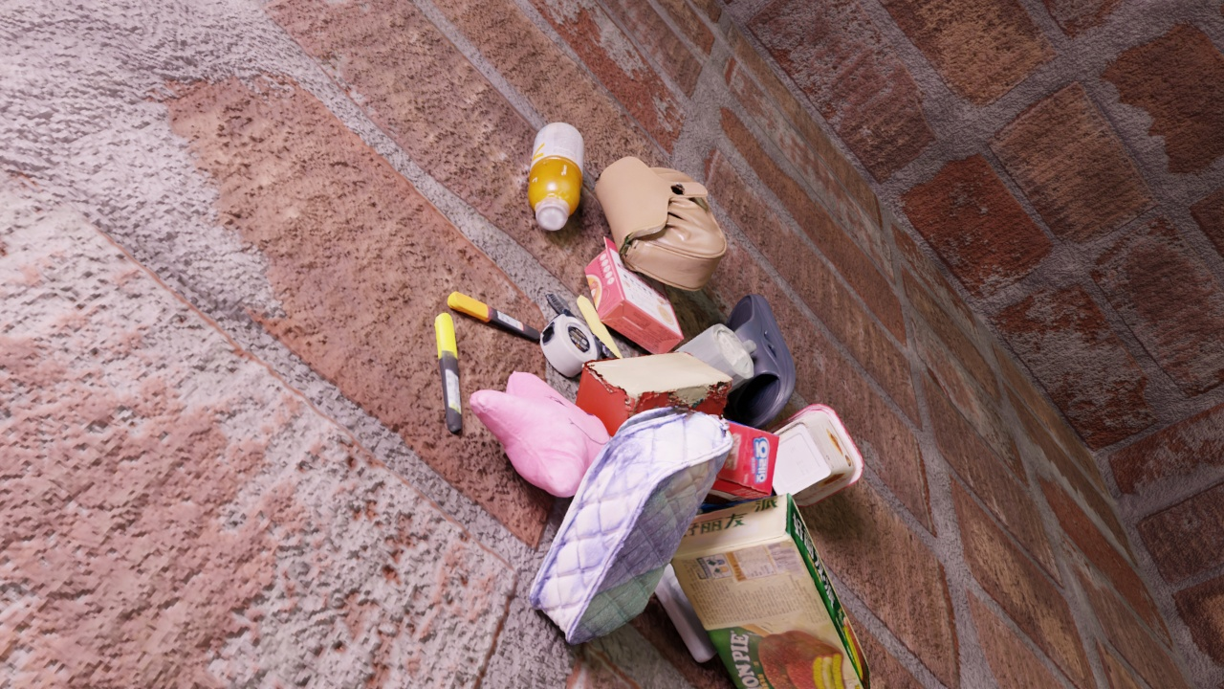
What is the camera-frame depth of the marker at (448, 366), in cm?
79.7
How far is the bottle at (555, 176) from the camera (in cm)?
111.2
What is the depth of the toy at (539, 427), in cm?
79.9
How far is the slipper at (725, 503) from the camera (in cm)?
97.4
